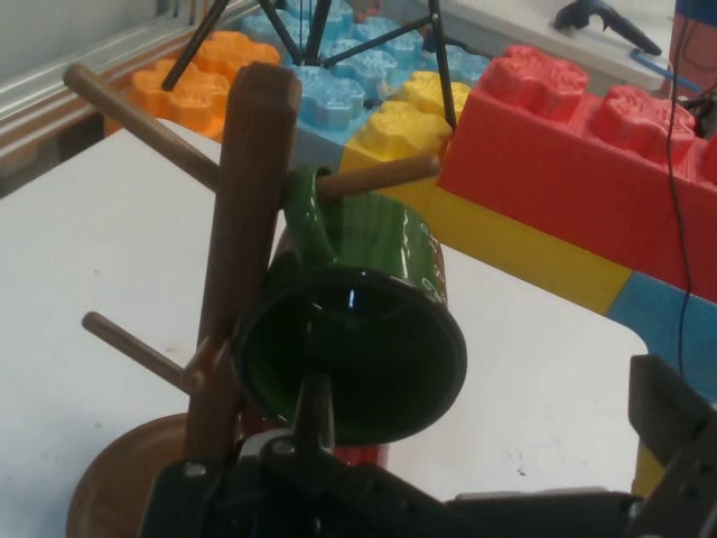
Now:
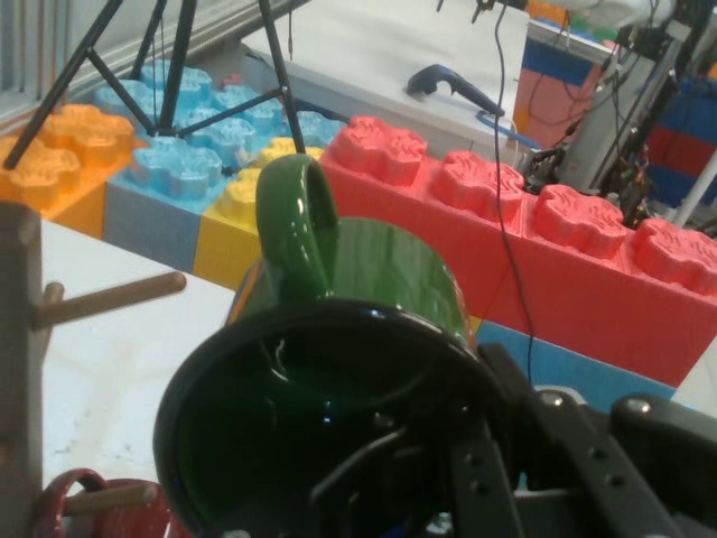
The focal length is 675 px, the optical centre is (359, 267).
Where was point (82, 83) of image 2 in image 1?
[230, 10]
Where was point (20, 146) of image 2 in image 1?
[178, 69]
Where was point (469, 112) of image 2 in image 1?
[622, 50]
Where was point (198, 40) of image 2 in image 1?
out of view
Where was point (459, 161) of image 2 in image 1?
[624, 97]
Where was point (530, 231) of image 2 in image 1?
[699, 177]
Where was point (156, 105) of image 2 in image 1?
[301, 35]
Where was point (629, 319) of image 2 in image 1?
out of view
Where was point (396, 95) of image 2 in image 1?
[542, 29]
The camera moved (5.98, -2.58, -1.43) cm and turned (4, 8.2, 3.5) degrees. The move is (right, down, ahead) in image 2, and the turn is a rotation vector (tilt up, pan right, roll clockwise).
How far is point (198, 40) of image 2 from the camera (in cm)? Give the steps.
Match in image 1: out of view, so can't triangulate
Depth by eye ~ 162.6 cm
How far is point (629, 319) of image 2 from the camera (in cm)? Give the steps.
Match in image 1: out of view, so can't triangulate
Depth by eye ~ 95.5 cm
